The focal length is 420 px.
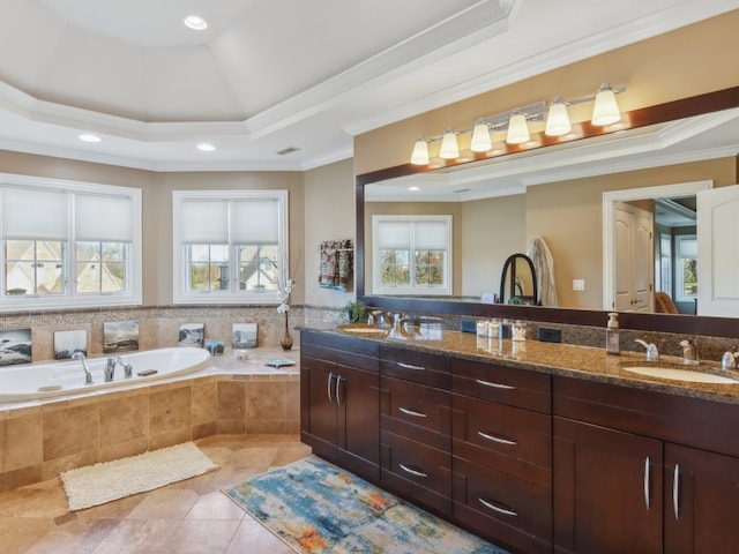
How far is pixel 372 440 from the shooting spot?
262 centimetres

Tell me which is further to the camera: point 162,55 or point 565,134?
point 162,55

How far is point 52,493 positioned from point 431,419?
7.87 feet

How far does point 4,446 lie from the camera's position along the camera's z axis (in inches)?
104

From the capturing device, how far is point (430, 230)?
3.01 m

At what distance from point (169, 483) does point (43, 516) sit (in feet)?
2.13

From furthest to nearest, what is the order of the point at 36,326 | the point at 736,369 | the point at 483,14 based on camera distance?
the point at 36,326 > the point at 483,14 > the point at 736,369

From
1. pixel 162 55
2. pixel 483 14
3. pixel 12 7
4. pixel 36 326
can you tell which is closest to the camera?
pixel 483 14

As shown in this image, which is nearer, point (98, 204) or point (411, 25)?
point (411, 25)

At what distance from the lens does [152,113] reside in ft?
12.0

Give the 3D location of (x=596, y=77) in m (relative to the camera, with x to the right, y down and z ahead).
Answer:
(1.18, -1.04, 2.20)

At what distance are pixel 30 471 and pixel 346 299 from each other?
2.59m

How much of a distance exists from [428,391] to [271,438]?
178 centimetres

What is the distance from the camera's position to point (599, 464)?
1674 millimetres

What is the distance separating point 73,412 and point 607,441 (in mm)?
3204

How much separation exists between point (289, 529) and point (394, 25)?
2834 millimetres

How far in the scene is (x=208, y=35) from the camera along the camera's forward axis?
9.77 ft

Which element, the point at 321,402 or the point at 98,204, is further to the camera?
the point at 98,204

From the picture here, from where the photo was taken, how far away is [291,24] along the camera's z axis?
8.66 feet

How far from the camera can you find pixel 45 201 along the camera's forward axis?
3.92 m

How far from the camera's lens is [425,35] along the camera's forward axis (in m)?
2.36

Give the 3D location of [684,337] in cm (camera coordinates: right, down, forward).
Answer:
(145, 28, 194)

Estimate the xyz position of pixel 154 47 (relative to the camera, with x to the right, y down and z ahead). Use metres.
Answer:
(-1.61, -1.71, 3.14)
